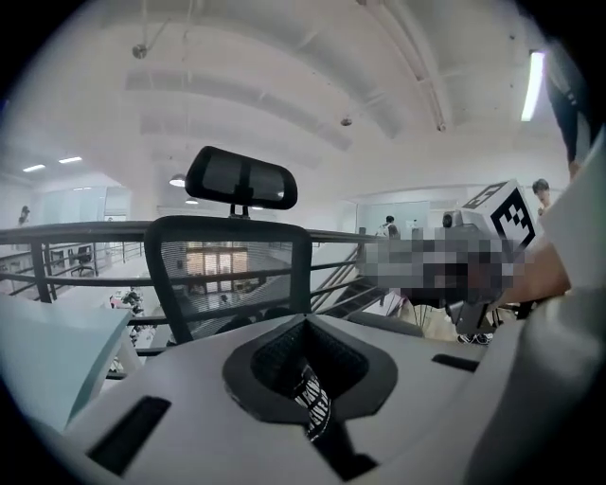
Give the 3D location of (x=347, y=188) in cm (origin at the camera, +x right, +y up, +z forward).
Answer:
(119.0, 150.9, 377.3)

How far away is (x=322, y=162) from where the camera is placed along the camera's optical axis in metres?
4.157

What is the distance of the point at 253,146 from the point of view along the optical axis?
11.064ft

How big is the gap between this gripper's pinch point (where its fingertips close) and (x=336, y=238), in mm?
881

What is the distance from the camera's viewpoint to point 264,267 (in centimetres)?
47.2

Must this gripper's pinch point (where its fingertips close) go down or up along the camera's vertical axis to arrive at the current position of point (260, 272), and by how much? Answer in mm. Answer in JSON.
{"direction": "down", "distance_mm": 46}

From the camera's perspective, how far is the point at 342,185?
3859 millimetres

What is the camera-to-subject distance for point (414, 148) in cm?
232.4

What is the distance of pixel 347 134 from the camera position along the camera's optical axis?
3001mm

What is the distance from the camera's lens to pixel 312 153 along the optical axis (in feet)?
12.525

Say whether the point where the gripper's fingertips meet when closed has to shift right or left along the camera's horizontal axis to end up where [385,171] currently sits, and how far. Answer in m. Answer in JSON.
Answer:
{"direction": "right", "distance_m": 1.914}

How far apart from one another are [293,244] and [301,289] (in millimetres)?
180

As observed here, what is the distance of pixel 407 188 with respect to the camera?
2.654 meters

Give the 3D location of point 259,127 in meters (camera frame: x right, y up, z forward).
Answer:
(-1.049, 2.724, 2.754)

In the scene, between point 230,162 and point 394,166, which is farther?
point 394,166

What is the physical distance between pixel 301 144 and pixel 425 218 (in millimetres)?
4197

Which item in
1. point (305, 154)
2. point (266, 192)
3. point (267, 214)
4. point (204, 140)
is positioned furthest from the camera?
point (267, 214)

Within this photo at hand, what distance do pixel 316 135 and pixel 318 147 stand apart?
426 mm

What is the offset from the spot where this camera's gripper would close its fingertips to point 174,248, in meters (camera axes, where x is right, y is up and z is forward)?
(-0.354, 0.038, 0.195)

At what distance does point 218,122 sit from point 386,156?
3.986 metres

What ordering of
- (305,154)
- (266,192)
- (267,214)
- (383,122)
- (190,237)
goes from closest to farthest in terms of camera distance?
(190,237) < (266,192) < (383,122) < (305,154) < (267,214)

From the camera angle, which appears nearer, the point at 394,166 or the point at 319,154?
the point at 394,166

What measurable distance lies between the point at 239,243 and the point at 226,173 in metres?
0.220

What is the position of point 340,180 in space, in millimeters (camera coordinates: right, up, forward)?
(1036, 1801, 3866)

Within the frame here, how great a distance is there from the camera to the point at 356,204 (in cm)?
459.7

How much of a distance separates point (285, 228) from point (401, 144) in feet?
12.184
